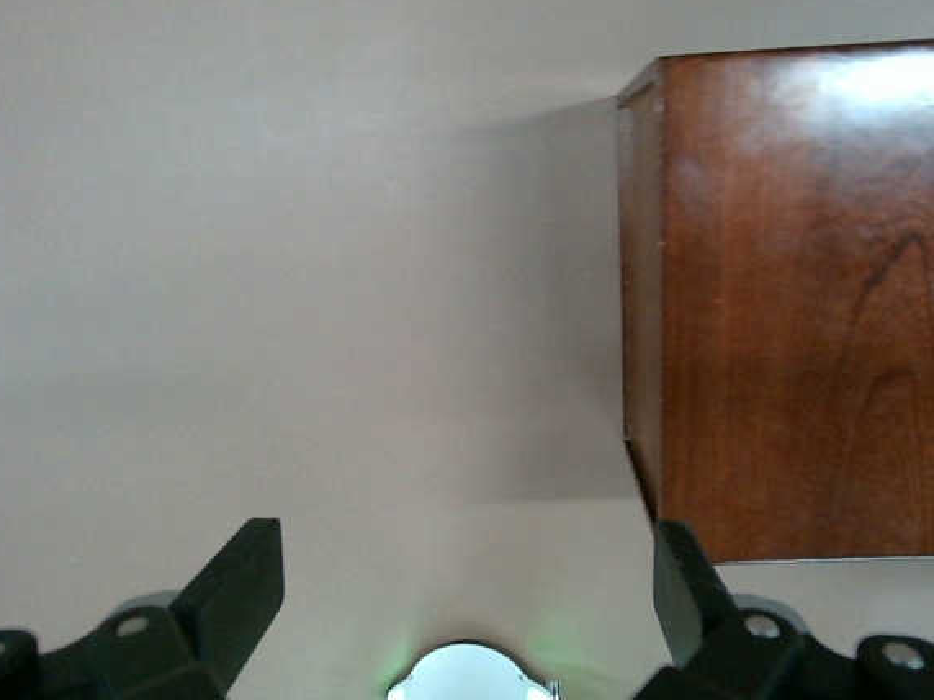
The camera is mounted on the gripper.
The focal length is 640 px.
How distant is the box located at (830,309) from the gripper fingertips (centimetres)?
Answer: around 33.5 centimetres
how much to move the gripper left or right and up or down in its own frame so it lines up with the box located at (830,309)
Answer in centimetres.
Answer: right by 21.9 centimetres, up by 4.4 centimetres
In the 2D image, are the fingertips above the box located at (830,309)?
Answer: no
